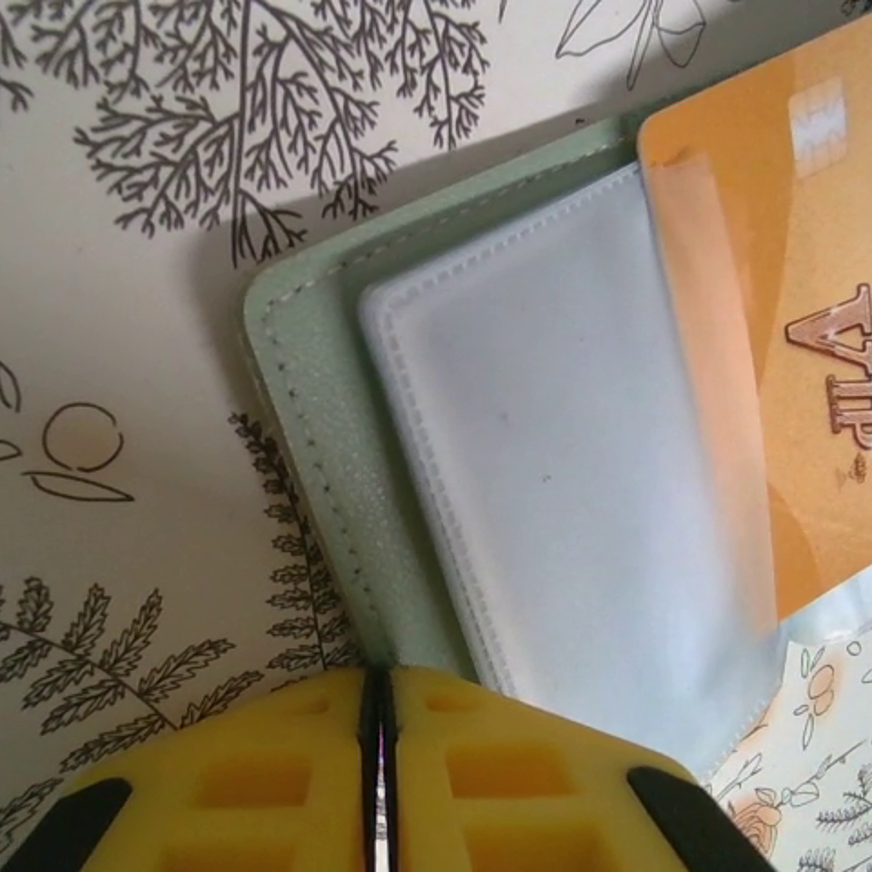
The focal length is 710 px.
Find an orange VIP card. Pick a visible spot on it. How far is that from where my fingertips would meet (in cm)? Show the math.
Where the fingertips would meet: at (377, 696), depth ≈ 9.4 cm
Orange VIP card: at (816, 146), depth ≈ 9.0 cm
Ahead = object depth − fingertip depth = 9.0 − 9.4 = -0.4 cm
Right of the fingertips ≈ 5.6 cm
Down from the fingertips ≈ -7.2 cm
Distance = √(ahead² + right² + down²) = √((-0.4)² + 5.6² + (-7.2)²) = 9.1 cm
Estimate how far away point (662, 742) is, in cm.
10.6
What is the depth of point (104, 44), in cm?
6.3
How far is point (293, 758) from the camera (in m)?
0.070
